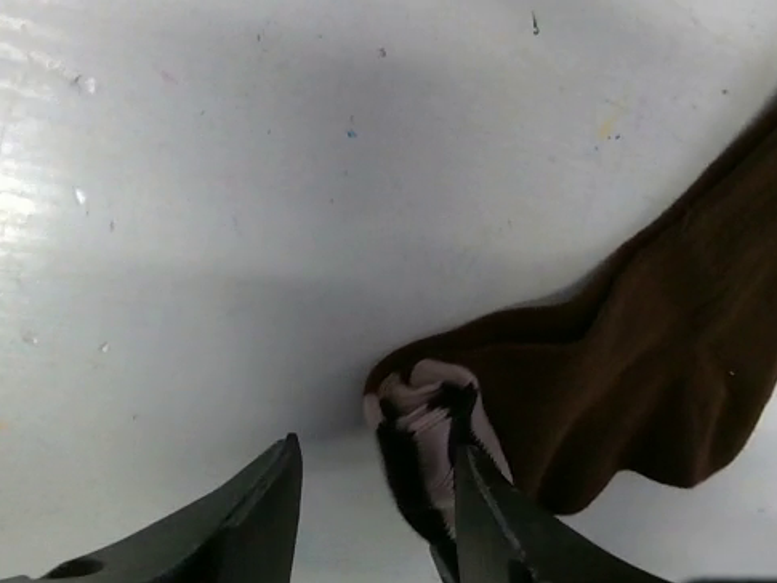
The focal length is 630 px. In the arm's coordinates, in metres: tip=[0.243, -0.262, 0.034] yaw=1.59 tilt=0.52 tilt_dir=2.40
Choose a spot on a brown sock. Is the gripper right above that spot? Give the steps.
Brown sock: pixel (694, 346)
Going straight down, the gripper lands at: (347, 403)
Gap right in the picture: about 0.110 m
Gap up in the picture: about 0.003 m
Picture right, in the arm's axes = (cos(yaw), sin(yaw)) = (cos(1.59), sin(1.59)) = (-0.019, 1.000)
Picture up, in the arm's axes = (-sin(yaw), cos(yaw)) = (-1.000, -0.019)
Move = gap right * picture right + gap up * picture up = 0.110 * (-0.019, 1.000) + 0.003 * (-1.000, -0.019) = (-0.005, 0.110) m
New position = tip + move = (0.243, -0.262) + (-0.005, 0.110) = (0.238, -0.152) m
Distance to move = sqrt((-0.005)^2 + 0.110^2) = 0.110 m
Lined up (within 0.02 m)? 0.110 >= 0.02, so no
